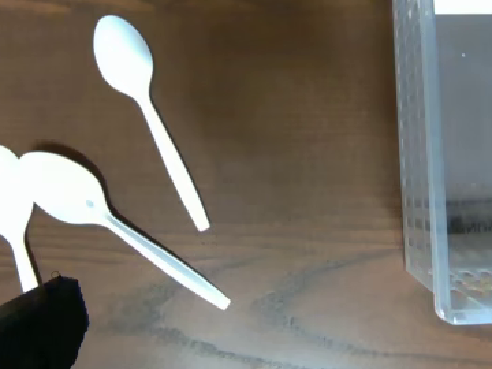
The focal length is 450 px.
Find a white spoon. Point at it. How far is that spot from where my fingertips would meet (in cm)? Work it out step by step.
Where the fingertips would meet: pixel (281, 302), depth ≈ 9.5 cm
White spoon: pixel (66, 187), depth ≈ 30.1 cm
Ahead = object depth - fingertip depth = 30.1 - 9.5 = 20.6 cm
Right of the fingertips ≈ -14.9 cm
Down from the fingertips ≈ -0.5 cm
Straight-line distance = √(ahead² + right² + down²) = √(20.6² + (-14.9)² + (-0.5)²) = 25.4 cm
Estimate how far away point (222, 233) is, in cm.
30.9
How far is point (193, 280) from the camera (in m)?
0.304
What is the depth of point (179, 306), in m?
0.301
